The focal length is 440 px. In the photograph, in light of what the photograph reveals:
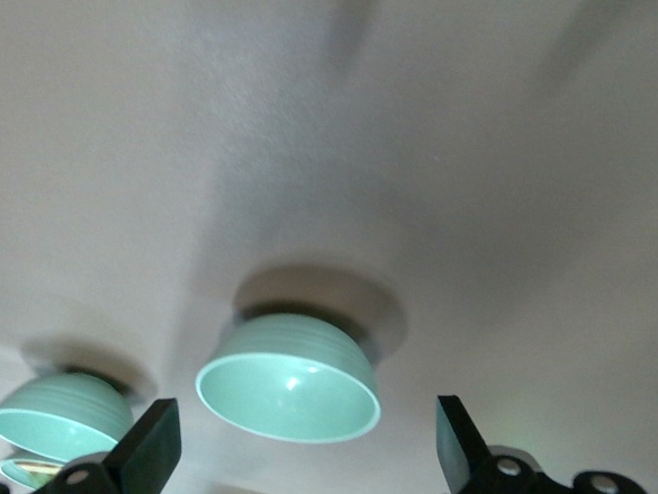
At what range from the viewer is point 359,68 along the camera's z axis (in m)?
0.193

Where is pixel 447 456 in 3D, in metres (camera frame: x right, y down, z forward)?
(0.037, 0.065, 0.134)

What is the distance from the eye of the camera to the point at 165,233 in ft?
0.938

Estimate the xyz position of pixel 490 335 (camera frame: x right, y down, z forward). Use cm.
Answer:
(11.9, 6.5, 31.6)

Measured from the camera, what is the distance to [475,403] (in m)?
0.388

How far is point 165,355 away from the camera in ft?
1.306

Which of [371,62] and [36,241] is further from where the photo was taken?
[36,241]

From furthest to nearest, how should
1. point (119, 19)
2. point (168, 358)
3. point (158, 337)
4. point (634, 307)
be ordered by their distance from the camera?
point (168, 358), point (158, 337), point (634, 307), point (119, 19)

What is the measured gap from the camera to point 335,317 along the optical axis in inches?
12.84

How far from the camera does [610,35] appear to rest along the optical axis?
6.67 inches

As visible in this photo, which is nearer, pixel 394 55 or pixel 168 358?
pixel 394 55

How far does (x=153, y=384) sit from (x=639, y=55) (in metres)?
0.463

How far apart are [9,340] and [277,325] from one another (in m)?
0.297

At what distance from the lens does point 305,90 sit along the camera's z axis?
204 mm

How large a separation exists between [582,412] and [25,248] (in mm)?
466

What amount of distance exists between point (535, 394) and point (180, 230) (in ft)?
1.032

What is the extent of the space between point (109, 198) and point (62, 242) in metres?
0.068

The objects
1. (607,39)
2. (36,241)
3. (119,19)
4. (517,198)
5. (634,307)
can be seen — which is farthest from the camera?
(36,241)

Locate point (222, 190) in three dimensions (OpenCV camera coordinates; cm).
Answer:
(-6.2, -3.3, 25.4)

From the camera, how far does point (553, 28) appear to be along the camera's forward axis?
17.1cm

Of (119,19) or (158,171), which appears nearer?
(119,19)

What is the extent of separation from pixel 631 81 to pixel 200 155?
20.8 centimetres

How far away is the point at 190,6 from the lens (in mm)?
184
